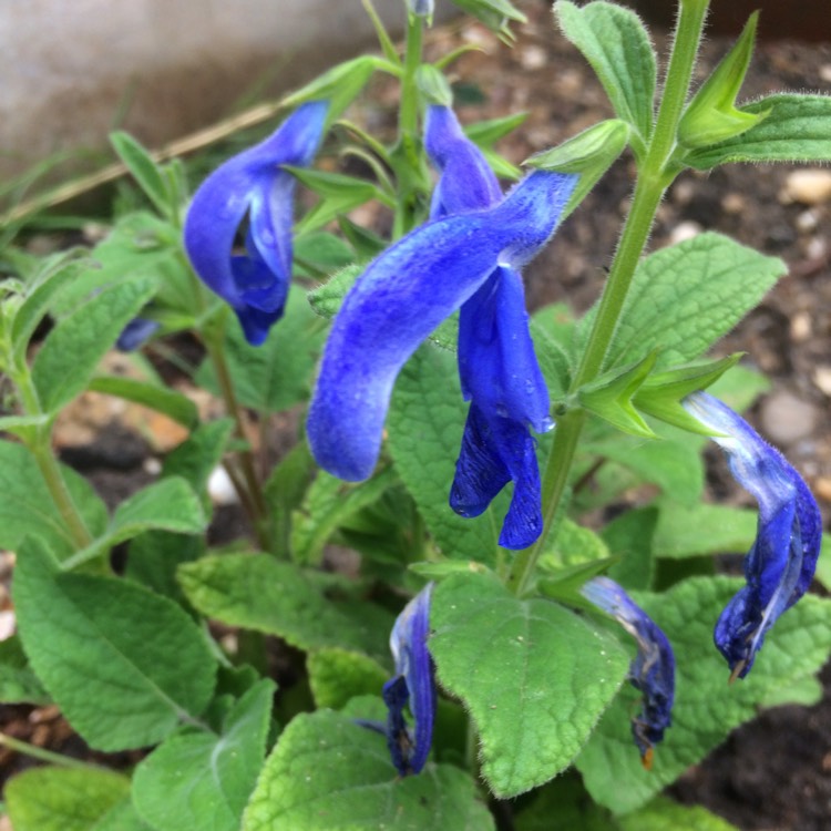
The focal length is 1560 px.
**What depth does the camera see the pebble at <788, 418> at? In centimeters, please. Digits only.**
34.8

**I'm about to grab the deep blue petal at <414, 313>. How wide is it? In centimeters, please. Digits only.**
0.9

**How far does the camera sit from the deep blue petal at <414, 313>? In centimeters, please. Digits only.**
15.7

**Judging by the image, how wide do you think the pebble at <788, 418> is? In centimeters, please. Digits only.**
1.1

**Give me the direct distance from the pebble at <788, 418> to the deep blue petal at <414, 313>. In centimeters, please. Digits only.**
20.9

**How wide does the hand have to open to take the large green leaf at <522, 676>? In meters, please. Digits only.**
0.026

